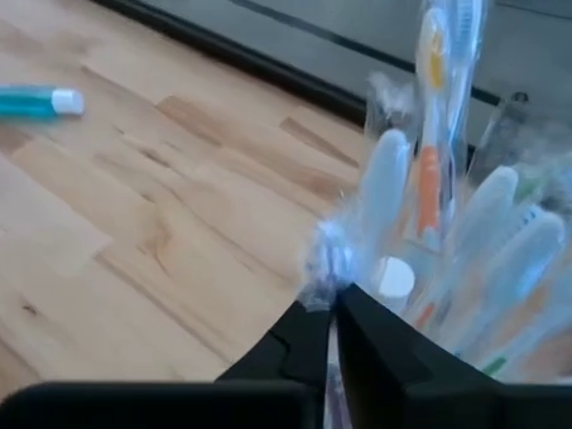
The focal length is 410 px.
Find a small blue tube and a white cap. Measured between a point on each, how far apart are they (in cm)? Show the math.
Small blue tube: at (30, 101), depth ≈ 38.5 cm
White cap: at (67, 99), depth ≈ 38.6 cm
Offset in the image plane ≈ 3.4 cm
Depth offset = 38.6 - 38.5 = 0.1 cm
Distance = √(offset in the image plane² + depth offset²) = √(3.4² + 0.1²) = 3.4 cm
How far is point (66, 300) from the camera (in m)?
0.288
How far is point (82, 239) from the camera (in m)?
0.318
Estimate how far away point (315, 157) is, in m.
0.373
